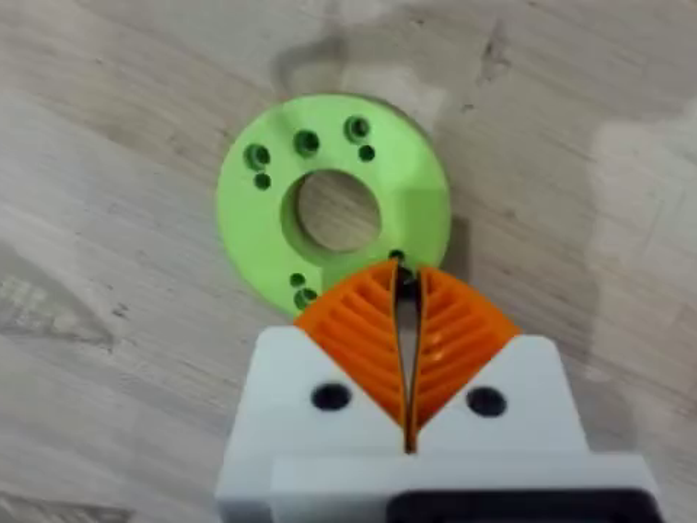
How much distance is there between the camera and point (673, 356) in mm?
220

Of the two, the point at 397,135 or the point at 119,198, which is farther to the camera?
the point at 119,198

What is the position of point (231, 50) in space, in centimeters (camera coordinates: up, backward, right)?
(8.2, -20.8, -4.5)

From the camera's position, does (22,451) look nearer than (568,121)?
No

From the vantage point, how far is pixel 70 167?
23.3cm

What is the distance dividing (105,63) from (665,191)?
0.744 ft

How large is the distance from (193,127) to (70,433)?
171 millimetres

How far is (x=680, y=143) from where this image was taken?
0.633 feet

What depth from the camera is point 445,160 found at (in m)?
0.209

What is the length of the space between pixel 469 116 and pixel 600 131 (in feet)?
0.165

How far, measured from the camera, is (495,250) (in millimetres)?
217

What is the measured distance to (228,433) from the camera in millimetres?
265

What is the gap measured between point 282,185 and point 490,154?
0.082 meters

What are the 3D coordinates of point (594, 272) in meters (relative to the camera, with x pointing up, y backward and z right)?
(-0.005, -0.213, 0.102)

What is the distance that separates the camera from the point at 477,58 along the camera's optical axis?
0.640 feet

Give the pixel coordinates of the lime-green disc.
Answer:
(334,207)

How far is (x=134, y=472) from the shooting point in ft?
0.924

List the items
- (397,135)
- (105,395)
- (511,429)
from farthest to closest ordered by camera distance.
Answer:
(105,395), (397,135), (511,429)
